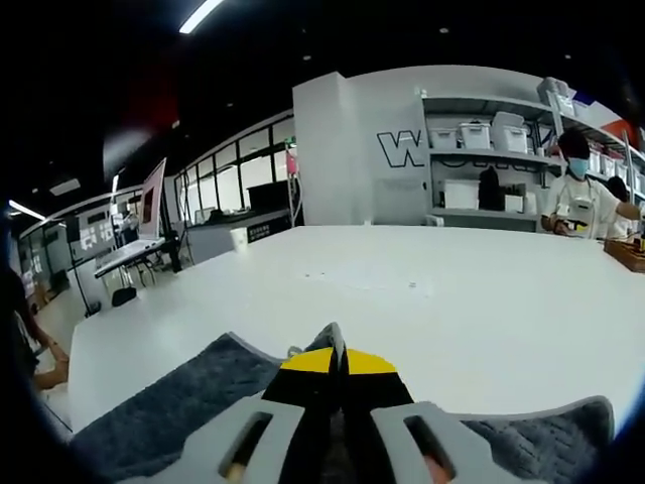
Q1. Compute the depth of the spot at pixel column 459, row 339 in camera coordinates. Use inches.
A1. 8.6in.

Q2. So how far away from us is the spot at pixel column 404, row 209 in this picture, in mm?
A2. 2267mm.

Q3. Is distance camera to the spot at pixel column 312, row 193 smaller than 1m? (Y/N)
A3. N.

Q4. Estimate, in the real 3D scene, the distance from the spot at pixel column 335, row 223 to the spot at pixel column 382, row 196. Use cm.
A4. 70.4cm.

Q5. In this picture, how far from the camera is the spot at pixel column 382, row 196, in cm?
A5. 242.2cm.

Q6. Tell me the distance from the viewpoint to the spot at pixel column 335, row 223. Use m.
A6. 2.728m.

